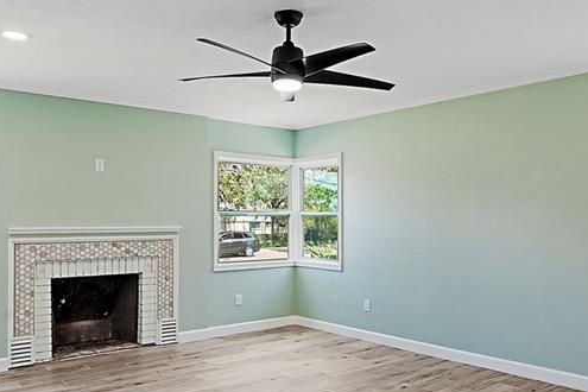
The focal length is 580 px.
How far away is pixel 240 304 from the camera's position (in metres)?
6.85

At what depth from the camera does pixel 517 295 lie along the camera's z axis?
4.95 m

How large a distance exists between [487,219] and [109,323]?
413 centimetres

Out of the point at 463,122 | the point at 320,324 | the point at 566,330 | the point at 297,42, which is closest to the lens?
the point at 297,42

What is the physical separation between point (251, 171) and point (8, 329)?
10.4 feet

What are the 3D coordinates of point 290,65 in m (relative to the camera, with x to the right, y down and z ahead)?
(-0.01, -0.71, 3.24)

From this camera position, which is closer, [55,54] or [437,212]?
[55,54]

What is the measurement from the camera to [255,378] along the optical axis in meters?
4.91

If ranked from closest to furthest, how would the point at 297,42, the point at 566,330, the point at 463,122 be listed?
the point at 297,42
the point at 566,330
the point at 463,122

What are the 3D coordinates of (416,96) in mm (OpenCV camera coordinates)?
(1185, -945, 5583)

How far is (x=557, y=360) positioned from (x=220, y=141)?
422 centimetres

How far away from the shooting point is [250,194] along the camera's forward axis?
7.18 m

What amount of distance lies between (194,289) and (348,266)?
5.82ft

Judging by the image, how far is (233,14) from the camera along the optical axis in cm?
340

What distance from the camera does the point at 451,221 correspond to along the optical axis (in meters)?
5.53

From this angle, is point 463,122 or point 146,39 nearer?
point 146,39

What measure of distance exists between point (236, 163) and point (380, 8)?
3950mm

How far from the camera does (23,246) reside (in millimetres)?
5483

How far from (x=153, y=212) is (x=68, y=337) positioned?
1575 mm

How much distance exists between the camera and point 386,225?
244 inches

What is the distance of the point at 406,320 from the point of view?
593cm

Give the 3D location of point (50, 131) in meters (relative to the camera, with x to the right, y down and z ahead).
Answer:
(-2.29, -0.60, 5.62)
